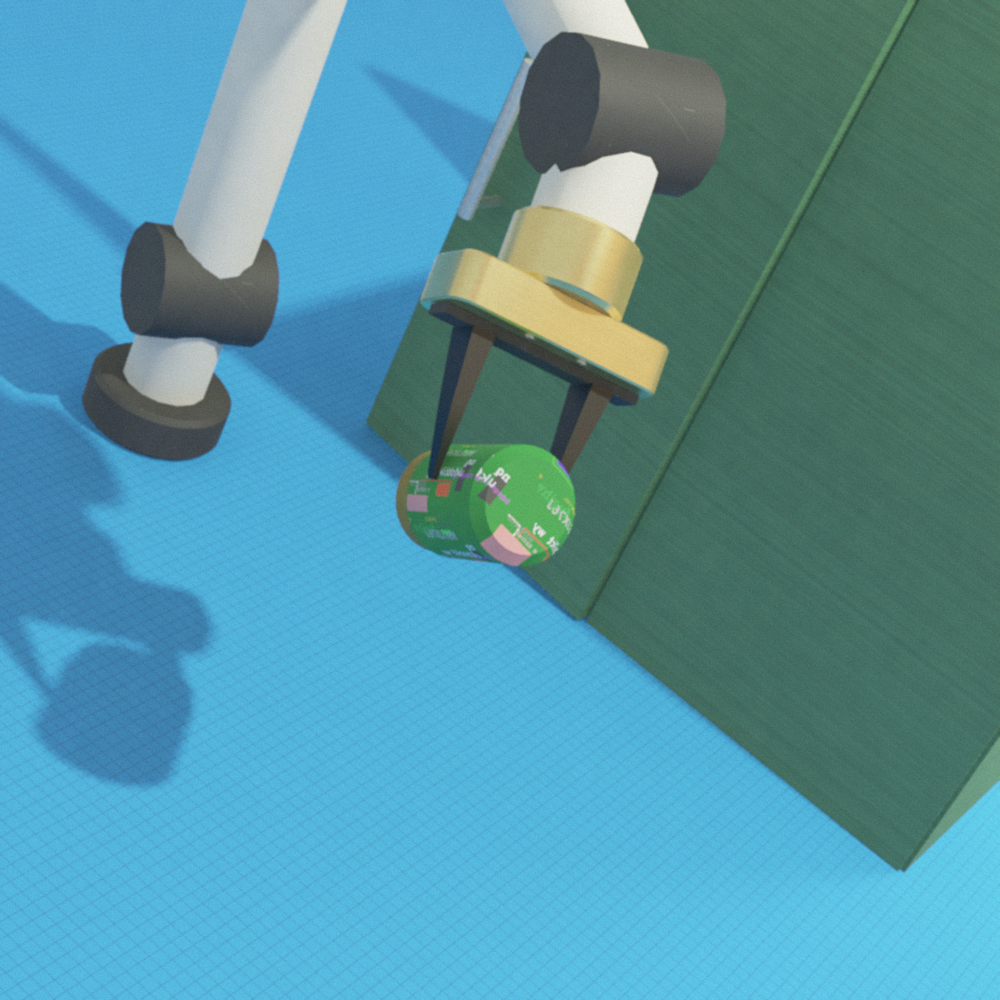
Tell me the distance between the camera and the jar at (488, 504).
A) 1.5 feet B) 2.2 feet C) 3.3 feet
C) 3.3 feet
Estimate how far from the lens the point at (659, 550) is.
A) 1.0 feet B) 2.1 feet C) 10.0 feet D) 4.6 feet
D) 4.6 feet
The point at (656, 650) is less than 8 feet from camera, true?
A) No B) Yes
B) Yes
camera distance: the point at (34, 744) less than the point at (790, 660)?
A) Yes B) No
A) Yes
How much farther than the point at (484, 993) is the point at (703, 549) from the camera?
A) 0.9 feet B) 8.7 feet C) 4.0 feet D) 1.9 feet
A) 0.9 feet
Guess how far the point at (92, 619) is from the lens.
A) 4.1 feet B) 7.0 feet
A) 4.1 feet
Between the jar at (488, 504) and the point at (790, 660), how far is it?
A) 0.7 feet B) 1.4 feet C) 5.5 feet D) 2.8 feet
B) 1.4 feet
